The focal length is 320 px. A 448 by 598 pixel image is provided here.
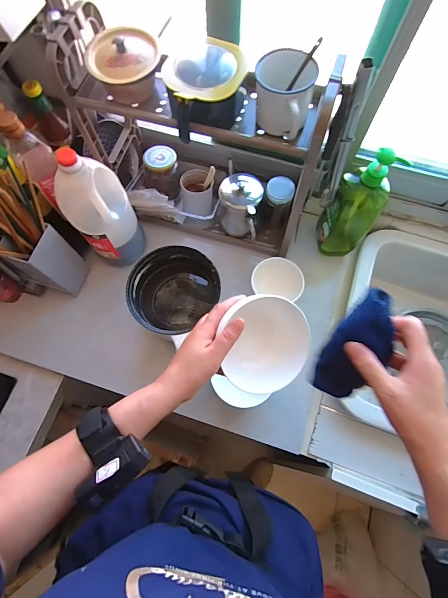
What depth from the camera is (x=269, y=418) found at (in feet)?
2.259

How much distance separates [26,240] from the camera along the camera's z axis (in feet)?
1.900

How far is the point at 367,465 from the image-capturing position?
1.940 ft

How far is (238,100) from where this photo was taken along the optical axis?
49.0cm

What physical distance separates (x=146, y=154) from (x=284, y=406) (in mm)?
630

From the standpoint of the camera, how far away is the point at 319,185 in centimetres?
61.7

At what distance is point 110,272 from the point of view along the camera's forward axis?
2.510ft

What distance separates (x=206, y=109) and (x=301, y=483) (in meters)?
1.326

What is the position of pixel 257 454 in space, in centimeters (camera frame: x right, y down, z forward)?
(13.8, 64.1, 131.2)

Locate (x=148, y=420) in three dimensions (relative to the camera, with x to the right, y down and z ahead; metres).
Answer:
(-0.083, 0.133, 0.347)

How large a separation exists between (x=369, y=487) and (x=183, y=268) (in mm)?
537

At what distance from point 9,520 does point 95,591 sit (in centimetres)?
11.7

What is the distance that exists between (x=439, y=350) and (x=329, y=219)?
469mm

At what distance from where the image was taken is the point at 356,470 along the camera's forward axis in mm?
600

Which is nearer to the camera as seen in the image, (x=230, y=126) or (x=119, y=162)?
(x=230, y=126)

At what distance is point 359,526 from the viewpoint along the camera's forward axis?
1193 millimetres

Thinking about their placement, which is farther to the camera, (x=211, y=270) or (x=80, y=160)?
(x=211, y=270)

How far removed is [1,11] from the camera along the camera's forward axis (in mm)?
449

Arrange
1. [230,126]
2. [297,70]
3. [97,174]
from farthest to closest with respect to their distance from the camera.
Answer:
[97,174]
[230,126]
[297,70]

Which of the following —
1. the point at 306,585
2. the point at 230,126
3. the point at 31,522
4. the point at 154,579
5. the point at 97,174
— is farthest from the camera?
the point at 97,174

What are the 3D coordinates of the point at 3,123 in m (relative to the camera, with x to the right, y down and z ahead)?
(-0.354, -0.281, 0.509)

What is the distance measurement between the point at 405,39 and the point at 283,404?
2.142ft

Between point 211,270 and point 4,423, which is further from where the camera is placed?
point 4,423
